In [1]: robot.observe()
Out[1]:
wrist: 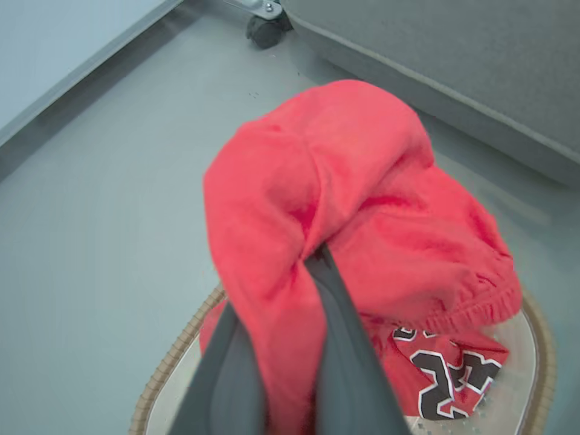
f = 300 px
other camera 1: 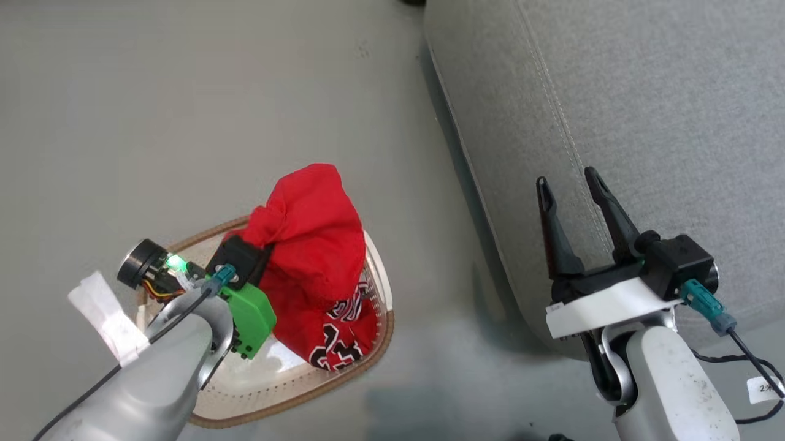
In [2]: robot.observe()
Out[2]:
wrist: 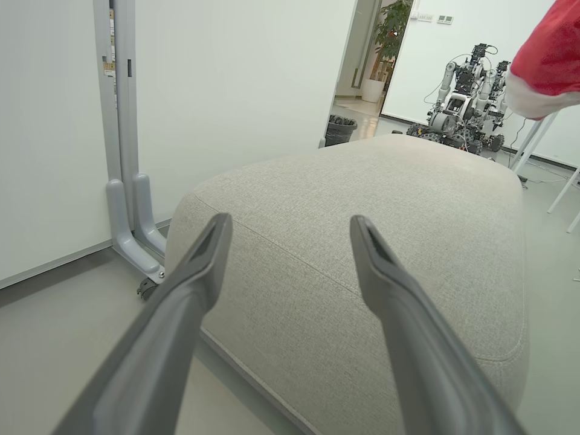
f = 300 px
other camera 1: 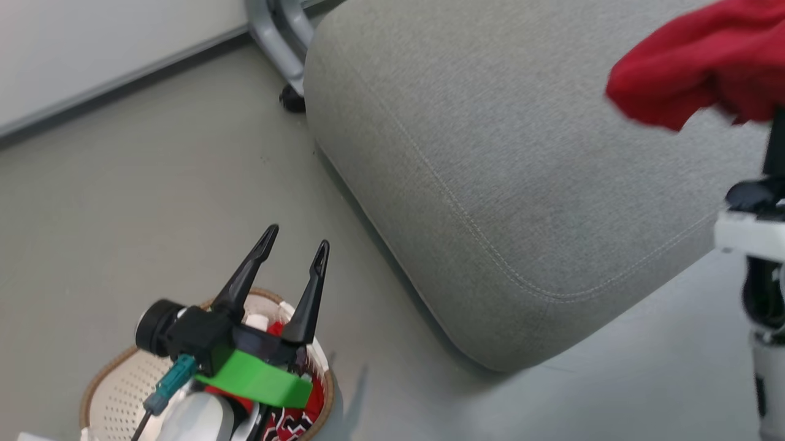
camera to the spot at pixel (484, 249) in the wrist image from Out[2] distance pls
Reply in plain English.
I'd estimate 44.3 cm.
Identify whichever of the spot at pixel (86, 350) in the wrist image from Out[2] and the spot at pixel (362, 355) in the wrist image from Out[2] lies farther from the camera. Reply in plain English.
Probably the spot at pixel (86, 350) in the wrist image from Out[2].
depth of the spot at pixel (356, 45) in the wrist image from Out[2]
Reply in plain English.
About 413.2 cm.
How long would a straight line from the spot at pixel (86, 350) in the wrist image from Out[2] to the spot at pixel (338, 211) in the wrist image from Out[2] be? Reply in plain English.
Roughly 54.2 cm in a straight line.
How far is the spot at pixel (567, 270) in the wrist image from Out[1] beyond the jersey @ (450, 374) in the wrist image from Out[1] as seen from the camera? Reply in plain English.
10.2 cm farther.
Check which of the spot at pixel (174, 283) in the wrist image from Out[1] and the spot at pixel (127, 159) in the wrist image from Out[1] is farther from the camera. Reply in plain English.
That's the spot at pixel (127, 159) in the wrist image from Out[1].
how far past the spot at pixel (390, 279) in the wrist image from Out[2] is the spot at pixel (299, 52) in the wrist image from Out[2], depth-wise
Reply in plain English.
Roughly 97.2 cm farther from the camera.
